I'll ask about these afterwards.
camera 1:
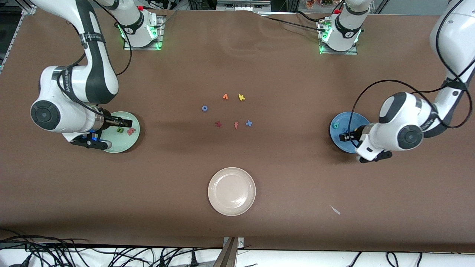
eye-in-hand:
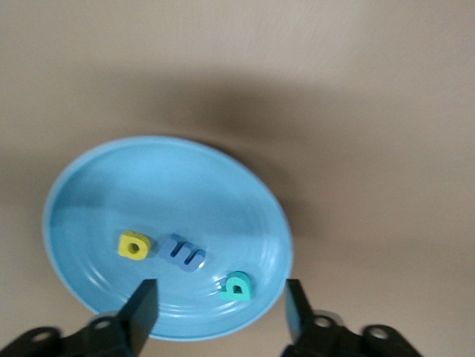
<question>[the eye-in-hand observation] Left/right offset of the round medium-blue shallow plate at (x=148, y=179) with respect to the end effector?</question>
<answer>Left by 6 cm.</answer>
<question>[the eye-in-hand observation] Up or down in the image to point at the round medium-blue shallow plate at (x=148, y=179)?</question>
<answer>Up.</answer>
